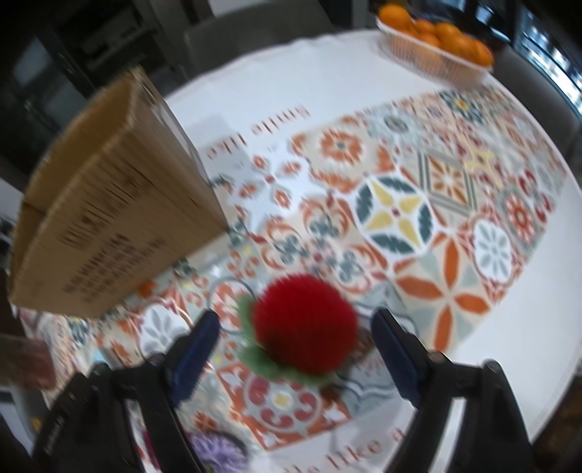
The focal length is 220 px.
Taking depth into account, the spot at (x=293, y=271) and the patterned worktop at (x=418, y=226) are 13.1 cm apart.
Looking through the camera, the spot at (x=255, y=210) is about 22.1 cm away.
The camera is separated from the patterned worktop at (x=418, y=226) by 19.8 cm.
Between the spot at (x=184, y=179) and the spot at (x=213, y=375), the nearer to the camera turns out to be the spot at (x=184, y=179).
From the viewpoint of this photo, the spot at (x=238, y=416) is 16.7 cm away.
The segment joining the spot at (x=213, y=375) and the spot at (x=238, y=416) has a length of 4.7 cm.
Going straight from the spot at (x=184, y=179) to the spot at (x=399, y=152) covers 22.7 cm.
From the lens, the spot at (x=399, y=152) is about 22.3 cm away.
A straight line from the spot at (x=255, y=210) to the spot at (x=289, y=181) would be 4.7 cm long.
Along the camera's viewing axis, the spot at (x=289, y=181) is 22.6 cm out.
